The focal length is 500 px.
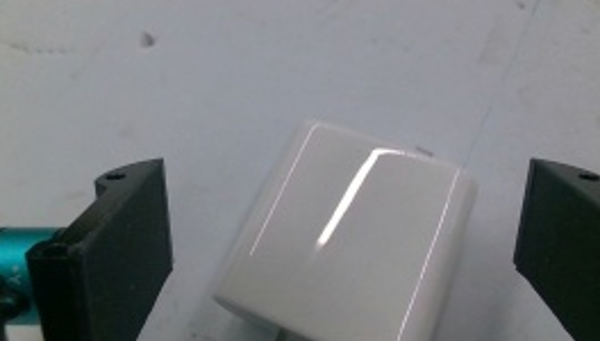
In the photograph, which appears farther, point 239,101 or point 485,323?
point 239,101

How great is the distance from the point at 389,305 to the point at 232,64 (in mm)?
99

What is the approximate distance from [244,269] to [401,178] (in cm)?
4.1

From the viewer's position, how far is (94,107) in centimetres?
16.4

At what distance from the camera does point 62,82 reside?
0.169 meters

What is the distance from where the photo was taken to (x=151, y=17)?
0.178 metres

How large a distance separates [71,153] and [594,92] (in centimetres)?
16.3

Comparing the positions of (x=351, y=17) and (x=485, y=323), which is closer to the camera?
(x=485, y=323)

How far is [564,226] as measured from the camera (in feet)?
0.291

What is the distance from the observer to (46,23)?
0.182 meters

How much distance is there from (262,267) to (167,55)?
94 millimetres

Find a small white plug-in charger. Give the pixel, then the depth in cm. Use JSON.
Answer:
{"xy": [346, 246], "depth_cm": 10.8}

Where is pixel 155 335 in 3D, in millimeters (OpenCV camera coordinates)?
(-38, 44, 130)

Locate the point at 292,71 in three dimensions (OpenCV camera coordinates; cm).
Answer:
(-0.3, -3.2, 16.2)

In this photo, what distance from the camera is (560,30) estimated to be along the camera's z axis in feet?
0.524

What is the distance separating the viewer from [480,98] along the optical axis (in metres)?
0.152

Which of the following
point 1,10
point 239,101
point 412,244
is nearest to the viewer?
point 412,244

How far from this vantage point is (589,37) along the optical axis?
15.8 cm
